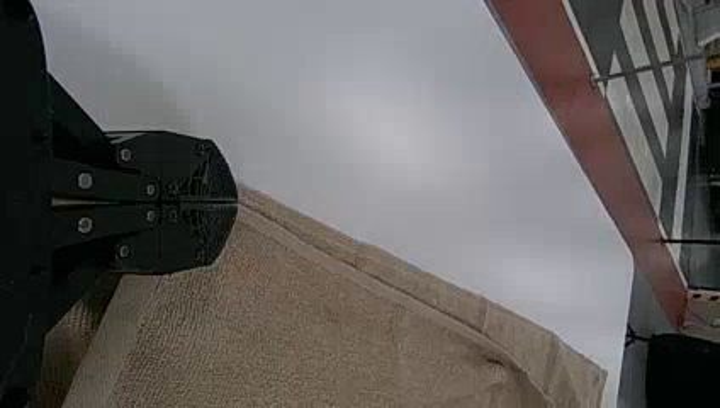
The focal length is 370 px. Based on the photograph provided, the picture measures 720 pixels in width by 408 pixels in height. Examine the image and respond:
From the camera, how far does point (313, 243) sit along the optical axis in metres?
0.254

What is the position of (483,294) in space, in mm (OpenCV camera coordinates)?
(133, 100, 398)

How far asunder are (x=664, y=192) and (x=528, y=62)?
3796 millimetres

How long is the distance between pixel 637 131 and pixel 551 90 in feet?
7.332

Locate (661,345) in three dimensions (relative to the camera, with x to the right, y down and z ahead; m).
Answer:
(3.000, 1.429, 3.627)

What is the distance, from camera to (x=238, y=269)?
22.0cm

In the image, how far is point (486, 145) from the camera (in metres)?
0.409

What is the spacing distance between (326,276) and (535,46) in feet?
8.486

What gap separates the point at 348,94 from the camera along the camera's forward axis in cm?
28.4

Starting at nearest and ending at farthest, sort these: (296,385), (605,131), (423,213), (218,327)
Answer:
(218,327), (296,385), (423,213), (605,131)

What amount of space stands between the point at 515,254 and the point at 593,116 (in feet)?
10.477

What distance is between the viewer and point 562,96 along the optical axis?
2.598 m

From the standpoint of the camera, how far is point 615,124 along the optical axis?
342.1 centimetres

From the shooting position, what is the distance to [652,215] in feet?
13.985

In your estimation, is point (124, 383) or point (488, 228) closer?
point (124, 383)

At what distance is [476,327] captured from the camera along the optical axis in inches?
14.41

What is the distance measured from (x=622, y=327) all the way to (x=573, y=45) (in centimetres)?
271.9

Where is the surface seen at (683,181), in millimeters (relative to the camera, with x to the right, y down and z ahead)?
(4884, -324, 5499)

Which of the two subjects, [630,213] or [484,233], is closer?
[484,233]

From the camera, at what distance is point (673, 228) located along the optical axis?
193.48 inches

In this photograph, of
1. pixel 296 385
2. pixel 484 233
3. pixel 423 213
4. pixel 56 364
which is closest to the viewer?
pixel 56 364

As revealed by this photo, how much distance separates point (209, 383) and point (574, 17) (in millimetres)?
3473

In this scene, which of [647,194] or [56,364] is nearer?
[56,364]
